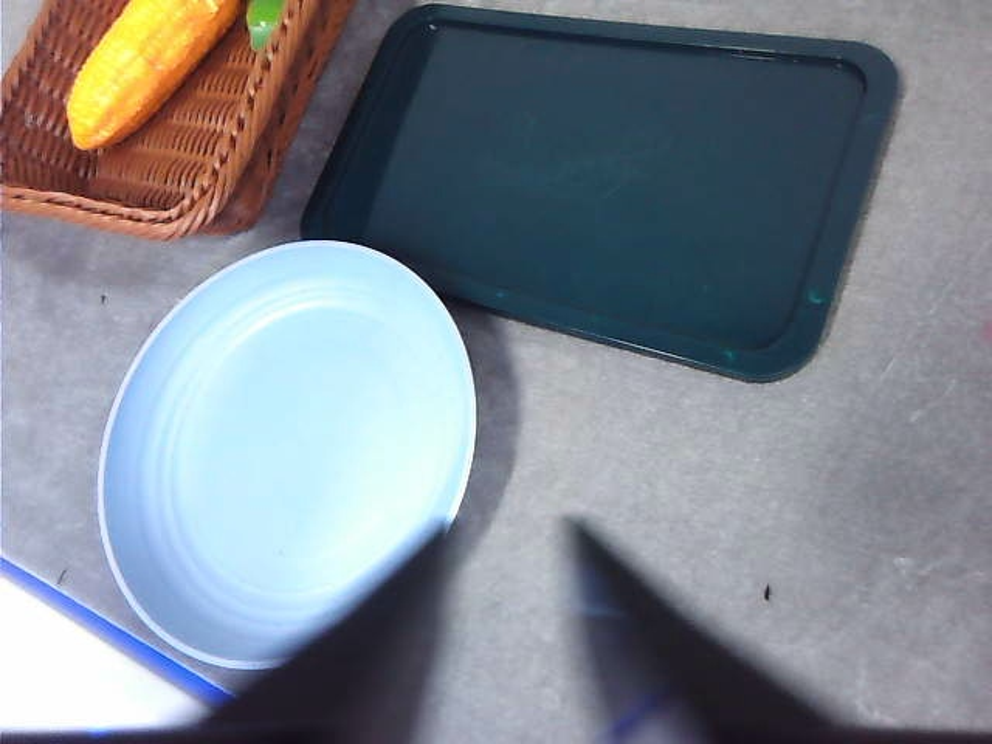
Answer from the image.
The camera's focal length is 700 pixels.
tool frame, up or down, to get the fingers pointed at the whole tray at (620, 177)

up

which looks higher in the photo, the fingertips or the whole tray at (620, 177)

the whole tray at (620, 177)

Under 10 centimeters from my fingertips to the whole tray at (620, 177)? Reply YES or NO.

NO

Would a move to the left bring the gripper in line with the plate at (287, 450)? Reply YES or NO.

YES

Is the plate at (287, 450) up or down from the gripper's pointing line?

down

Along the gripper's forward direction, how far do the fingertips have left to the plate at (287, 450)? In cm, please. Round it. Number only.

20

